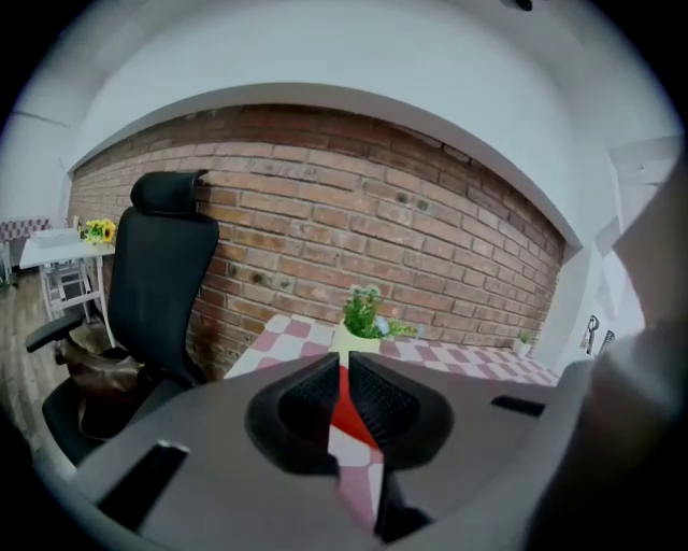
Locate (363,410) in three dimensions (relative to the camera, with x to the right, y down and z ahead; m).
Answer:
(0.012, 0.085, 0.084)

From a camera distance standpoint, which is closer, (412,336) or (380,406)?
(380,406)

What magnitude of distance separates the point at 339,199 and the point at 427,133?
0.353 meters

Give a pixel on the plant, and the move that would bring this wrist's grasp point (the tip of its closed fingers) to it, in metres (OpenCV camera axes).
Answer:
[363, 313], offset (0.033, 0.028, 0.225)

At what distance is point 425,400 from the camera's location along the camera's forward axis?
0.049m

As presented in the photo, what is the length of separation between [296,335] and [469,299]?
0.608 metres

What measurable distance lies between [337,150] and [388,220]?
271 millimetres

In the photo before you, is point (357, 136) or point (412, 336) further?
point (412, 336)

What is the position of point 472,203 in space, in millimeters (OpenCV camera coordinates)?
(454, -252, 462)

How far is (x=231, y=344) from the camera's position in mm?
523

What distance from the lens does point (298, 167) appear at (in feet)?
1.425

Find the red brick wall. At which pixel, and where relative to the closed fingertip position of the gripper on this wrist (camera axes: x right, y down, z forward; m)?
[410,237], offset (0.196, -0.170, 0.368)

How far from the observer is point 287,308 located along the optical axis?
50.5cm

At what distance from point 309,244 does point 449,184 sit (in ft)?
1.669

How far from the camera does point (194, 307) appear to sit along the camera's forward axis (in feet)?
1.627

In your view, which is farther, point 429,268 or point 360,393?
point 429,268

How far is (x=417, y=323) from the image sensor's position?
0.527 m

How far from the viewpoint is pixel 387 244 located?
1.577 ft

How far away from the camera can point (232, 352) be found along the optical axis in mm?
529

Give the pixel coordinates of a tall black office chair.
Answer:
(162, 269)
